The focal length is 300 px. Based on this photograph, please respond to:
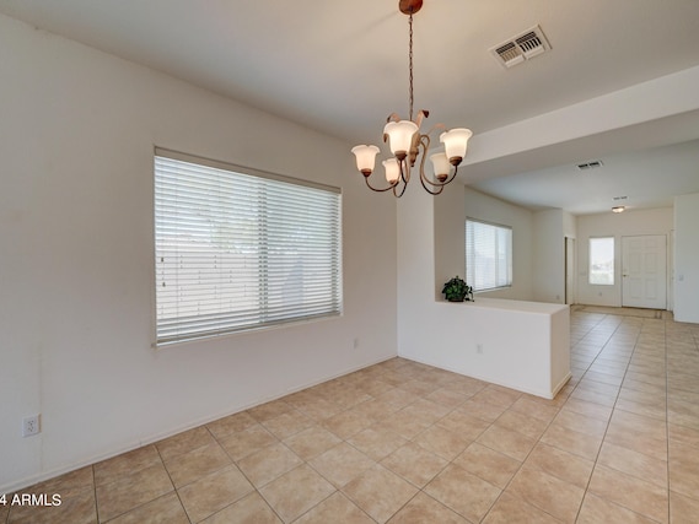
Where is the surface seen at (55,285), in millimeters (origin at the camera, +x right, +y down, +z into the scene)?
(-1894, 150, 2078)

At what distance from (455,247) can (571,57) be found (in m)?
2.43

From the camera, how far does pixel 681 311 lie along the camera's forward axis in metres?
5.94

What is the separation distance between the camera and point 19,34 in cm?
199

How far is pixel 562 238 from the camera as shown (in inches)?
290

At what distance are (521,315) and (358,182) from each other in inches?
95.3

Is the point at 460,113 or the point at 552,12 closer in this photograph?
the point at 552,12

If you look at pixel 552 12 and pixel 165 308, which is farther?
pixel 165 308

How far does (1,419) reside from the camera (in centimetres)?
192

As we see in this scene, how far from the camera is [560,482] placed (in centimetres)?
180

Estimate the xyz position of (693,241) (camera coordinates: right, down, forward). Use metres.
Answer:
(7.05, -0.43, 5.77)

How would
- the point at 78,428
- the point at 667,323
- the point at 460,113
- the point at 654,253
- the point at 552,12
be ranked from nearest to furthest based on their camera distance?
the point at 552,12 < the point at 78,428 < the point at 460,113 < the point at 667,323 < the point at 654,253

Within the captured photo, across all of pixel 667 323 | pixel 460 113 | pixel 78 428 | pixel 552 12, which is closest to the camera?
pixel 552 12

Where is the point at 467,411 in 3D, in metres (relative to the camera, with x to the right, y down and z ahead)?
(1.09, 1.38, 2.72)

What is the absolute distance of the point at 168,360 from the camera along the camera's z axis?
2483 mm

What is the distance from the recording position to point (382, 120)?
311 cm

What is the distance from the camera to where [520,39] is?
193 cm

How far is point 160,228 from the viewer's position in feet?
8.11

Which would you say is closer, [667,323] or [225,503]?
[225,503]

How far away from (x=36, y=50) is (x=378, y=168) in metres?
3.19

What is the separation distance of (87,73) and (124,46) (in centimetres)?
32

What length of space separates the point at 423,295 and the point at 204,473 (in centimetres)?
292

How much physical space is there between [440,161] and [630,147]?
2275 millimetres
